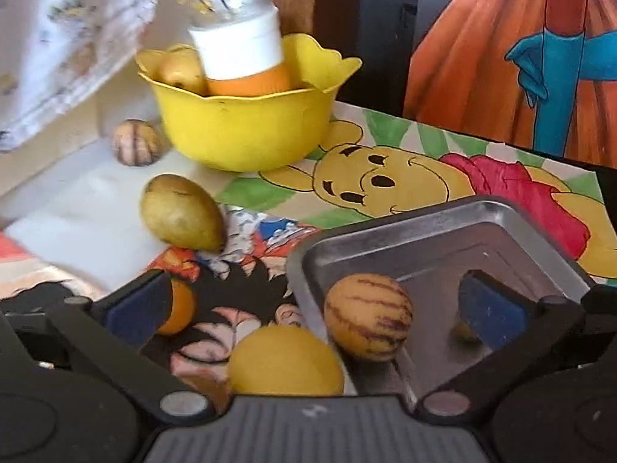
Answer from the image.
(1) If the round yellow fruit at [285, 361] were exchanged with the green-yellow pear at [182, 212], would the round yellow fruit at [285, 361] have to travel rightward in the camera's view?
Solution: No.
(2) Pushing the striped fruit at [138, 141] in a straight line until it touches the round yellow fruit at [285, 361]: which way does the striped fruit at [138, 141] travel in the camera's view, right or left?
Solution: Right.
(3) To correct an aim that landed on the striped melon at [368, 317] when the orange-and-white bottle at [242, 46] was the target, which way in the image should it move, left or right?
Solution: Left.
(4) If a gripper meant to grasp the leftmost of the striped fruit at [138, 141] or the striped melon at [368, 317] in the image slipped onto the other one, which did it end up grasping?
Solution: The striped melon.
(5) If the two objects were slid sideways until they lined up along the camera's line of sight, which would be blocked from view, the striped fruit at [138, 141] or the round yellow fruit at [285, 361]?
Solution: The striped fruit.
